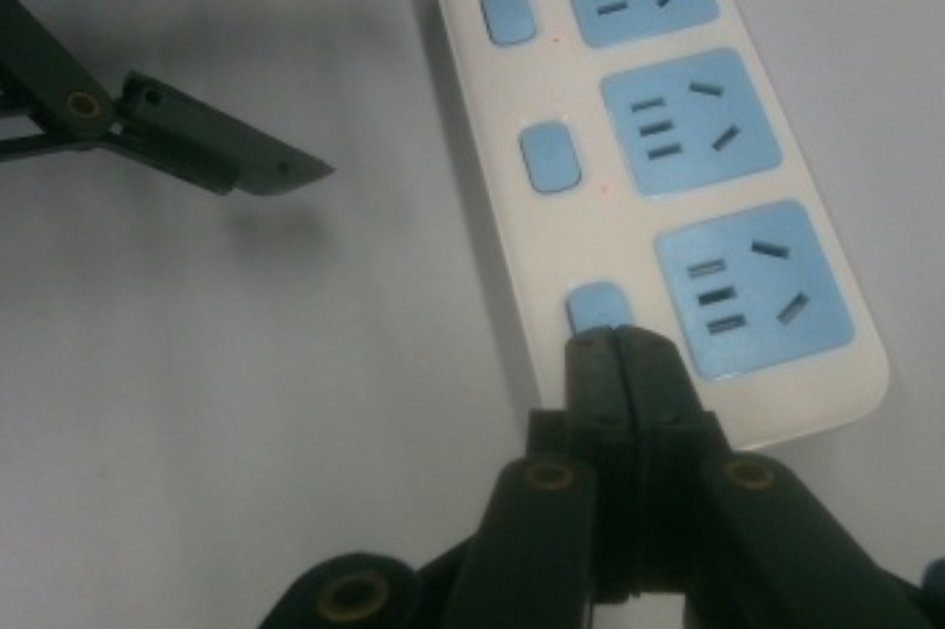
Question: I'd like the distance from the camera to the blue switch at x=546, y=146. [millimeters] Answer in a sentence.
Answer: Along the camera's viewing axis, the blue switch at x=546, y=146 is 140 mm out.

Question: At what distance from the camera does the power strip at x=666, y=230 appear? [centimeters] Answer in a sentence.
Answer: The power strip at x=666, y=230 is at a depth of 13.3 cm.

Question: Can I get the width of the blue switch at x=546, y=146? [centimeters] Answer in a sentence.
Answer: The blue switch at x=546, y=146 has a width of 1.2 cm.

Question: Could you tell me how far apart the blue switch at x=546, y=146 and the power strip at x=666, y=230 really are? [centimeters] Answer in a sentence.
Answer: Measured in 3D, the distance from the blue switch at x=546, y=146 to the power strip at x=666, y=230 is 3.4 cm.

